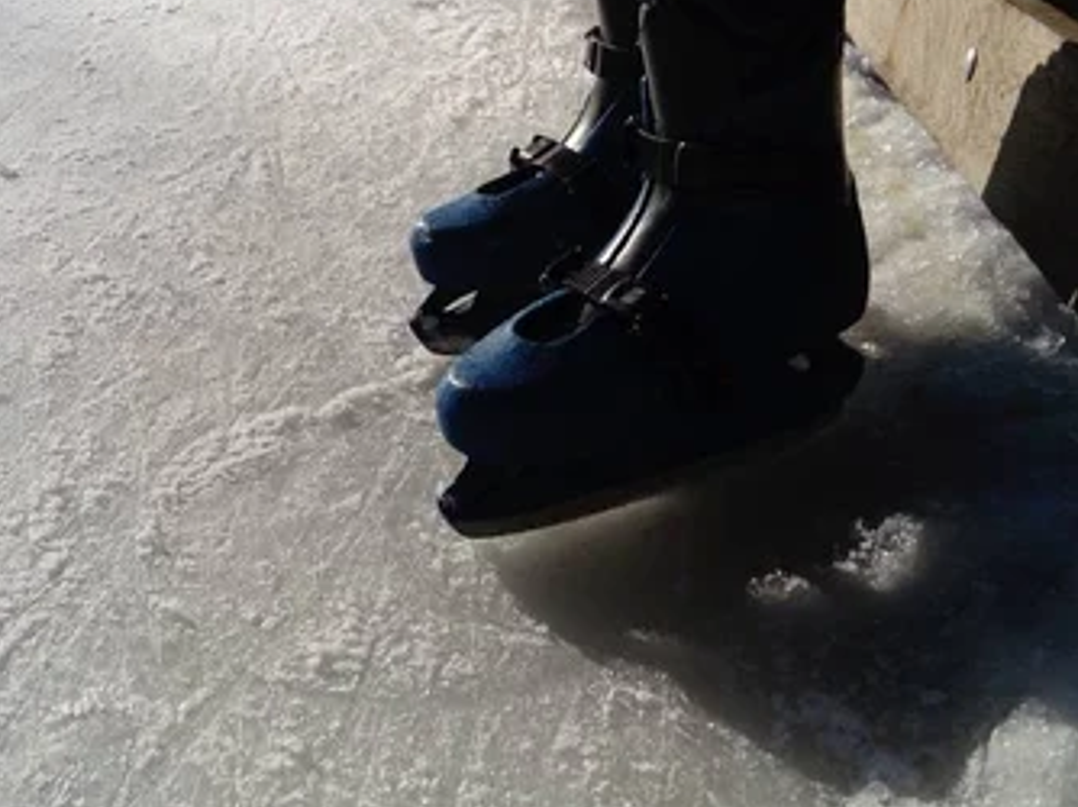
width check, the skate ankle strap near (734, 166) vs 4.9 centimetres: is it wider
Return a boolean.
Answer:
false
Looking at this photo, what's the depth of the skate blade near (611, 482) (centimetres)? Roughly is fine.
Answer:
99 centimetres
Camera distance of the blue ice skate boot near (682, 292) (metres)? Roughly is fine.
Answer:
1.01 metres
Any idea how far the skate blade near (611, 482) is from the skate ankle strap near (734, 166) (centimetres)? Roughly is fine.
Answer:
19 centimetres
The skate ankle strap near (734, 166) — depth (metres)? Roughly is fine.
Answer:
1.01 metres
